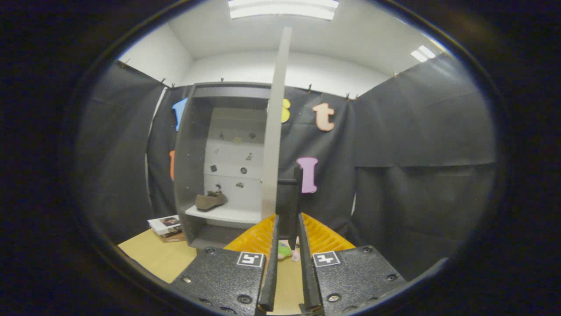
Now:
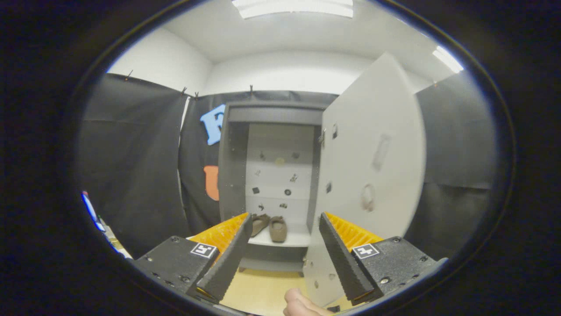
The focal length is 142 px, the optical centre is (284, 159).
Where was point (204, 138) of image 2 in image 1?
[173, 124]
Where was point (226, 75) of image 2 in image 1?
[203, 70]
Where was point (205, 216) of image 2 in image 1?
[169, 201]
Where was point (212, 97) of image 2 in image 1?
[186, 88]
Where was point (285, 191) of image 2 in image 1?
[241, 169]
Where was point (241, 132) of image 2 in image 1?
[205, 112]
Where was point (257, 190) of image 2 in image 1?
[214, 168]
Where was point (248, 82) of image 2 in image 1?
[221, 75]
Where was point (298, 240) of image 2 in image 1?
[247, 216]
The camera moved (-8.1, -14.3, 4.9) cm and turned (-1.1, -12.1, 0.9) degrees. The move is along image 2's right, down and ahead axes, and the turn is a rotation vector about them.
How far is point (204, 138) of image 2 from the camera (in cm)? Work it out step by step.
In image 1: (173, 124)
Lens distortion: too large to triangulate
Estimated depth ≈ 96.0 cm
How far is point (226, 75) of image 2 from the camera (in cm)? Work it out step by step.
In image 1: (203, 70)
Lens distortion: too large to triangulate
Estimated depth ≈ 123.4 cm
